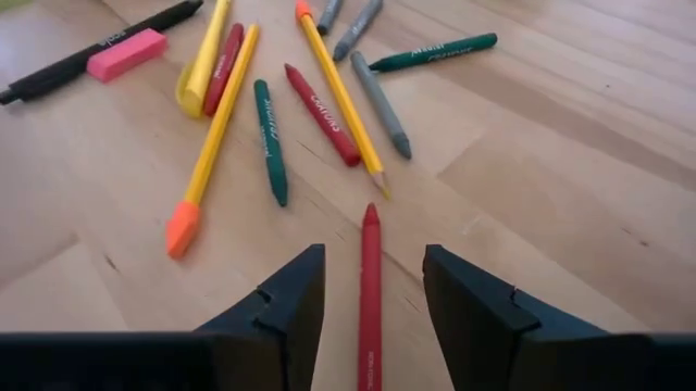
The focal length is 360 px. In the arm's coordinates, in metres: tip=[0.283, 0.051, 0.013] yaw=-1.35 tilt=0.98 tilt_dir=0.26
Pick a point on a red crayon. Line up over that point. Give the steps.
Red crayon: at (370, 288)
Spot straight below the gripper: (378, 294)
Error right in the picture ≈ -0.003 m
Error up in the picture ≈ 0.003 m
Picture right, in the arm's axes = (cos(yaw), sin(yaw)) = (cos(-1.35), sin(-1.35)) = (0.219, -0.976)
Picture up, in the arm's axes = (-sin(yaw), cos(yaw)) = (0.976, 0.219)
Move = error right × picture right + error up × picture up = -0.003 × (0.219, -0.976) + 0.003 × (0.976, 0.219) = (0.002, 0.004) m
Target = tip + move = (0.283, 0.051) + (0.002, 0.004) = (0.285, 0.055) m
Length of the move = √(0.002² + 0.004²) = 0.004 m
Lined up before moving (within 0.02 m)? 0.004 < 0.02, so yes
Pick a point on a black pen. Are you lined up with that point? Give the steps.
Black pen: at (98, 49)
Spot straight below the gripper: (378, 294)
Error right in the picture ≈ -0.171 m
Error up in the picture ≈ 0.160 m
Picture right, in the arm's axes = (cos(yaw), sin(yaw)) = (cos(-1.35), sin(-1.35)) = (0.219, -0.976)
Picture up, in the arm's axes = (-sin(yaw), cos(yaw)) = (0.976, 0.219)
Move = error right × picture right + error up × picture up = -0.171 × (0.219, -0.976) + 0.160 × (0.976, 0.219) = (0.119, 0.202) m
Target = tip + move = (0.283, 0.051) + (0.119, 0.202) = (0.402, 0.253) m
Length of the move = √(0.119² + 0.202²) = 0.234 m
Lined up (within 0.02 m)? 0.234 ≥ 0.02, so no
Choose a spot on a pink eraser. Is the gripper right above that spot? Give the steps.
Pink eraser: at (127, 54)
Spot straight below the gripper: (378, 294)
Error right in the picture ≈ -0.151 m
Error up in the picture ≈ 0.155 m
Picture right, in the arm's axes = (cos(yaw), sin(yaw)) = (cos(-1.35), sin(-1.35)) = (0.219, -0.976)
Picture up, in the arm's axes = (-sin(yaw), cos(yaw)) = (0.976, 0.219)
Move = error right × picture right + error up × picture up = -0.151 × (0.219, -0.976) + 0.155 × (0.976, 0.219) = (0.118, 0.181) m
Target = tip + move = (0.283, 0.051) + (0.118, 0.181) = (0.401, 0.232) m
Length of the move = √(0.118² + 0.181²) = 0.216 m
Lined up (within 0.02 m)? 0.216 ≥ 0.02, so no
